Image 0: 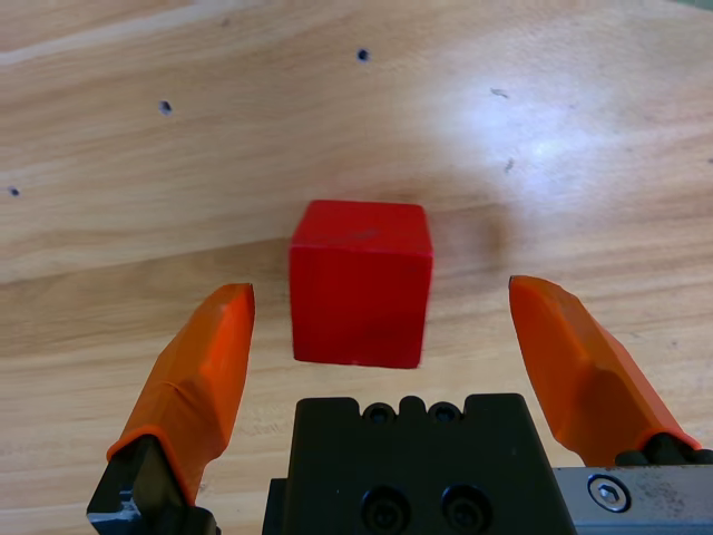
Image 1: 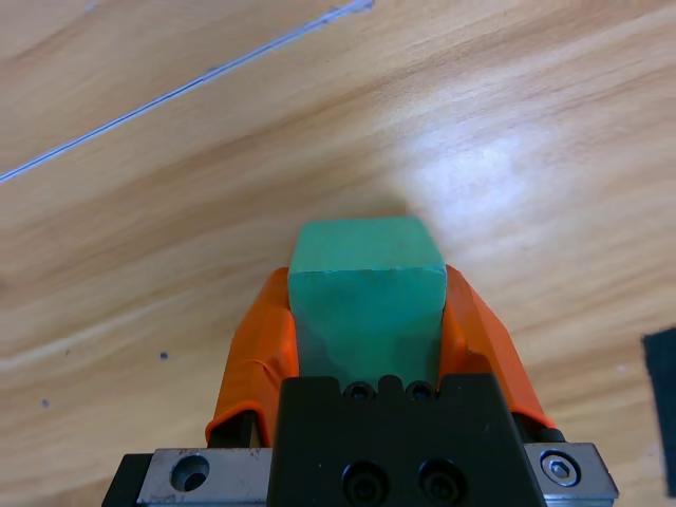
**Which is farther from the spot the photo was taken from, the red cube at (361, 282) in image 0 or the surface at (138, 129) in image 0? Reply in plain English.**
In terms of distance to the camera, between the red cube at (361, 282) in image 0 and the surface at (138, 129) in image 0 the larger belongs to the surface at (138, 129) in image 0.

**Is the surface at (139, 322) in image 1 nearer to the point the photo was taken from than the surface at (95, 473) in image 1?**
Yes.

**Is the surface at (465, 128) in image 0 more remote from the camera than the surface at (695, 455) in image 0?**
Yes.

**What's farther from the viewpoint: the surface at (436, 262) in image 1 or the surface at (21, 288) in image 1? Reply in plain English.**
Of the two, the surface at (436, 262) in image 1 and the surface at (21, 288) in image 1, the farther is the surface at (21, 288) in image 1.

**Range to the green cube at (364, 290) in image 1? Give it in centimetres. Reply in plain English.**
The green cube at (364, 290) in image 1 is at a depth of 10.9 cm.

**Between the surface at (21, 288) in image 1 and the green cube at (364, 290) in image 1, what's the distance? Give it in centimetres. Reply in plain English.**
The surface at (21, 288) in image 1 and the green cube at (364, 290) in image 1 sit about 14.8 cm from each other.

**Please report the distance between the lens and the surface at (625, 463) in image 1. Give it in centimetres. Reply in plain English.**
Looking through the camera, the surface at (625, 463) in image 1 is about 19.5 cm away.

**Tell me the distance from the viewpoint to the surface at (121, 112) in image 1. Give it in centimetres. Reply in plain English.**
By my estimate, the surface at (121, 112) in image 1 is 13.9 cm from the camera.

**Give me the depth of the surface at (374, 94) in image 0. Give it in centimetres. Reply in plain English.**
The depth of the surface at (374, 94) in image 0 is 13.8 cm.

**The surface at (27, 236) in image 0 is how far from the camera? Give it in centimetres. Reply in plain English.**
The z-distance from the camera to the surface at (27, 236) in image 0 is 17.1 cm.

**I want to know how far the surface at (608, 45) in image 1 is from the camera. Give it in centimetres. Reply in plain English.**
The camera is separated from the surface at (608, 45) in image 1 by 12.7 cm.

